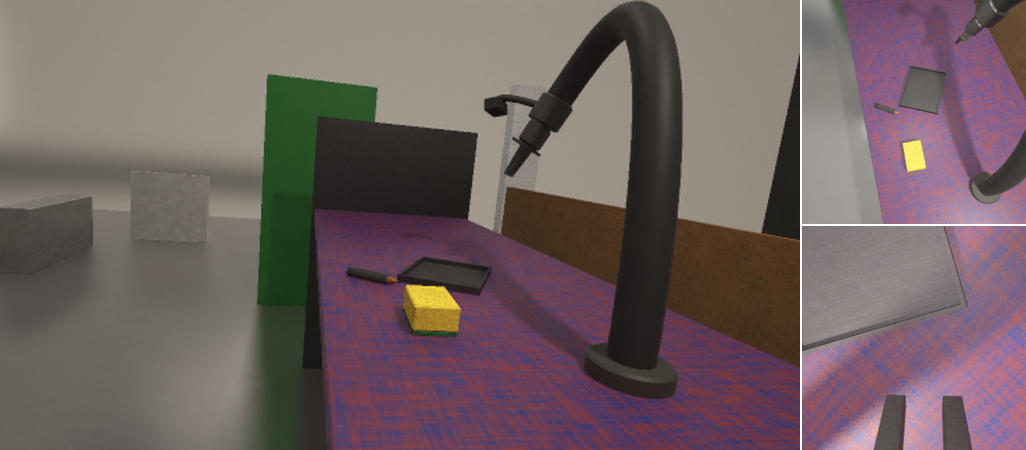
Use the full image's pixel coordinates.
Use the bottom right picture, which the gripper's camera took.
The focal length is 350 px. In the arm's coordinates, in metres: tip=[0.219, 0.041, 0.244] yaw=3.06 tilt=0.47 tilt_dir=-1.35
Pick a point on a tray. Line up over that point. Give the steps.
Tray: pixel (854, 279)
Spot straight below the gripper: (957, 320)
Offset right in the picture ≈ -0.096 m
Offset up in the picture ≈ 0.034 m
Picture right, in the arm's axes = (cos(yaw), sin(yaw)) = (cos(3.06), sin(3.06)) = (-0.997, 0.082)
Picture up, in the arm's axes = (-sin(yaw), cos(yaw)) = (-0.082, -0.997)
Move = offset right * picture right + offset up * picture up = -0.096 * (-0.997, 0.082) + 0.034 * (-0.082, -0.997) = (0.093, -0.042) m
Goal = tip + move = (0.219, 0.041) + (0.093, -0.042) = (0.312, -0.001) m
Length of the move = sqrt(0.093^2 + (-0.042)^2) = 0.102 m
Lined up before the move (within 0.02 m)? 0.102 >= 0.02, so no
